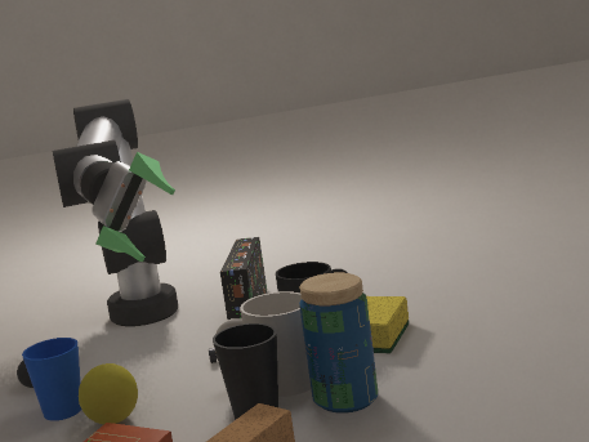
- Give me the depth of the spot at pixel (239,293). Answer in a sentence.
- The range from the camera to the spot at pixel (239,293) is 1.077 metres.
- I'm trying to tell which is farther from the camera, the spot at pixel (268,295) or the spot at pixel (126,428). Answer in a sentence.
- Comparing the spot at pixel (268,295) with the spot at pixel (126,428), the object at greater depth is the spot at pixel (268,295).
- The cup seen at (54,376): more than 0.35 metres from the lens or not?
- Yes
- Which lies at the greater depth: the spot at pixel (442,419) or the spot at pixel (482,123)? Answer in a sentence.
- Between the spot at pixel (442,419) and the spot at pixel (482,123), the greater distance from the camera belongs to the spot at pixel (482,123).
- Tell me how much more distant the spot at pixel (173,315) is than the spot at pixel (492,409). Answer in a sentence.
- Along the optical axis, the spot at pixel (173,315) is offset behind the spot at pixel (492,409) by 0.382 metres.
